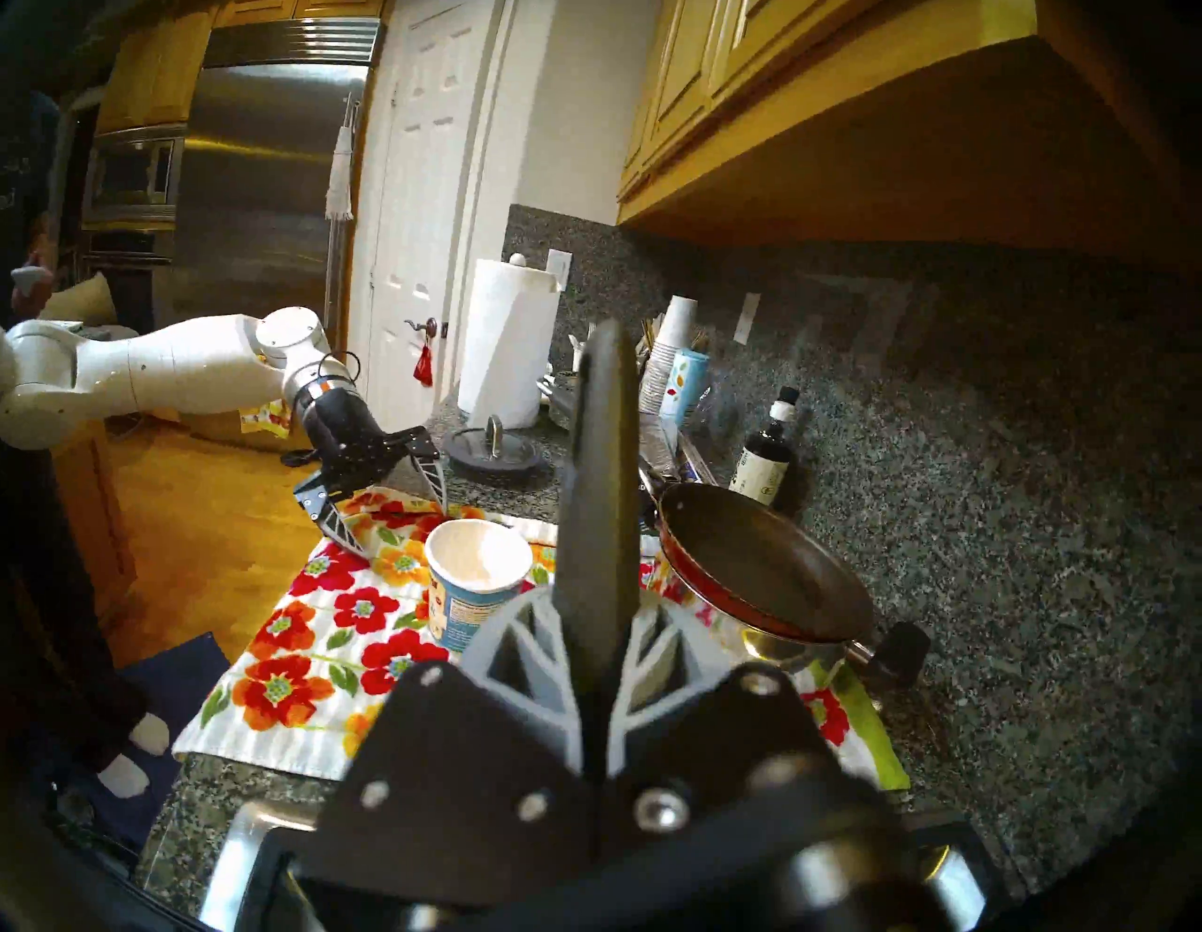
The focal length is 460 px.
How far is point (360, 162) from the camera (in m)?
1.80
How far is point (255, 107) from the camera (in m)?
1.65
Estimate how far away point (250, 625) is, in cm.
132.2
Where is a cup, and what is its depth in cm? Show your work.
Location: (477, 558)
Edges: (430, 608), (508, 528)
Span in the image = sqrt((508 - 430)**2 + (608 - 528)**2) = 112 px
Physical span ~ 9.4 cm
Depth = focal length * physical span / span in the image = 460 * 9.4 / 112 = 38.6 cm
